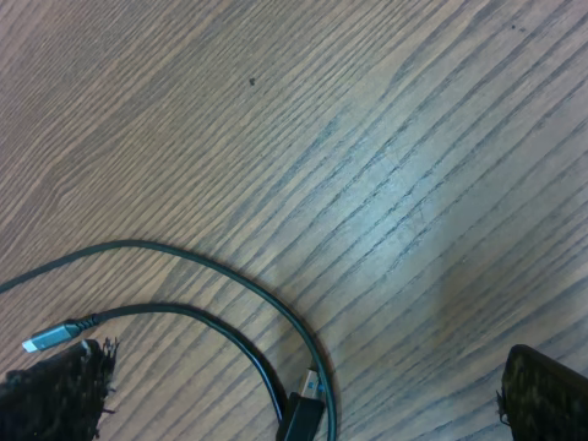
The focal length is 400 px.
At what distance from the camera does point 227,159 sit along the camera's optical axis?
21.1 centimetres

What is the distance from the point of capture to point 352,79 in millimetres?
192

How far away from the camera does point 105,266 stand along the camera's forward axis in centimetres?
23.3

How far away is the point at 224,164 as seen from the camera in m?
0.212

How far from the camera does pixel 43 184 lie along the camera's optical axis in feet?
0.830

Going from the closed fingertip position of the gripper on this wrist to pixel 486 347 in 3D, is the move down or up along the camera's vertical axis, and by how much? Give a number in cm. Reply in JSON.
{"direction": "down", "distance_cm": 2.0}

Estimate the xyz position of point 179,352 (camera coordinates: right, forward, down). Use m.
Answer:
(-0.060, 0.214, 0.070)

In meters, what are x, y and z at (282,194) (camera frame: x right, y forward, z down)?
(-0.006, 0.200, -0.013)

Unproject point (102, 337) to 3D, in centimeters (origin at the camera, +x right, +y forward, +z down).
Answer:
(-10.9, 23.1, 6.7)

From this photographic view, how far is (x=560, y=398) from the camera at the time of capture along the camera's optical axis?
2.85 inches

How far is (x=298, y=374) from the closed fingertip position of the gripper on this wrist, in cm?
10.5

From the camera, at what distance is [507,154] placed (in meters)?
0.167

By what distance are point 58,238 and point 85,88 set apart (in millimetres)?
92

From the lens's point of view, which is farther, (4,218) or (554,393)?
(4,218)

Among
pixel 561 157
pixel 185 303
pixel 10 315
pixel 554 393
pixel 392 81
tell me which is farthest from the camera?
pixel 10 315

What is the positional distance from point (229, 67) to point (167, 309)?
0.439 feet

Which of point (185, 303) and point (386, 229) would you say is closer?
point (386, 229)

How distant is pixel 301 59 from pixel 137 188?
0.379 ft

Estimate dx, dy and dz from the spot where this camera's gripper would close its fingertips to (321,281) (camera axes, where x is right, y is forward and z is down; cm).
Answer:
(0.9, 9.6, -0.5)

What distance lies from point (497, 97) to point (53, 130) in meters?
0.254

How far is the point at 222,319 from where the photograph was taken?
0.679 ft

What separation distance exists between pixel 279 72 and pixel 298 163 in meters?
0.049

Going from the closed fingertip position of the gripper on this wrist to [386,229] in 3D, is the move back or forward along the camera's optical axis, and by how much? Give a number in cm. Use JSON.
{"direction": "forward", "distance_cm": 8.7}

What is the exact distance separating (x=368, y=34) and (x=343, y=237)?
99 millimetres

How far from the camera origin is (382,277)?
0.595 feet

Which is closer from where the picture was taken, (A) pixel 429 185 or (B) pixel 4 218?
(A) pixel 429 185

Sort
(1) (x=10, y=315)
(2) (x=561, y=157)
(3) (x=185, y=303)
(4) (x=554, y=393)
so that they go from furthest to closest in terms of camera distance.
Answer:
(1) (x=10, y=315) > (3) (x=185, y=303) > (2) (x=561, y=157) > (4) (x=554, y=393)
